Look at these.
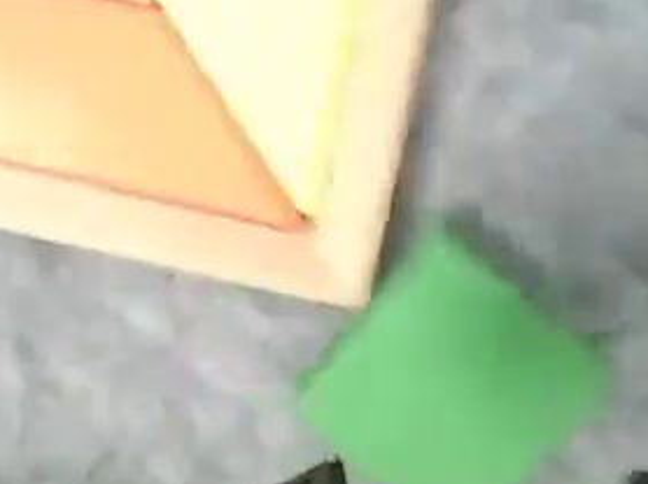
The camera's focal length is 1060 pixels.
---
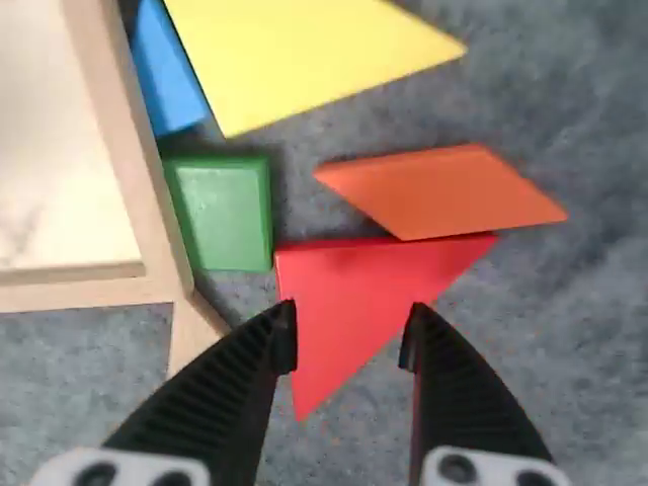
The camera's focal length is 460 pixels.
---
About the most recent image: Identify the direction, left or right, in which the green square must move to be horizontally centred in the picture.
right
